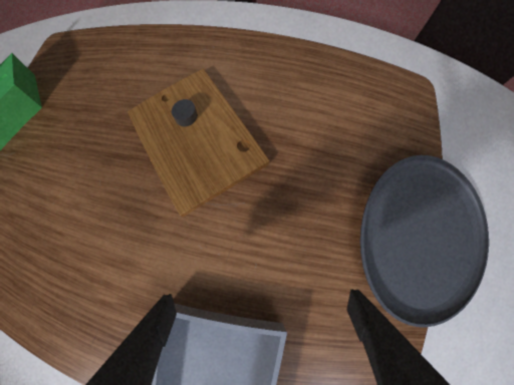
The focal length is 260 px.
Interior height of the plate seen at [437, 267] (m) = 0.010
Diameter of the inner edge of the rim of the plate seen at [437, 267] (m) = 0.157
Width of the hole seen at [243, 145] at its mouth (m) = 0.011
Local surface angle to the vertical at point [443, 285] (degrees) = 90
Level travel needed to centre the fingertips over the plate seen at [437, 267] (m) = 0.167
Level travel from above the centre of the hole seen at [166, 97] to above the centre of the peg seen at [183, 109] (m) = 0.032
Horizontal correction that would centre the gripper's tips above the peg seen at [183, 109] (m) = 0.163
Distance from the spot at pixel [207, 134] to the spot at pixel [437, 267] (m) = 0.247
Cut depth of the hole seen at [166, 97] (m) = 0.004
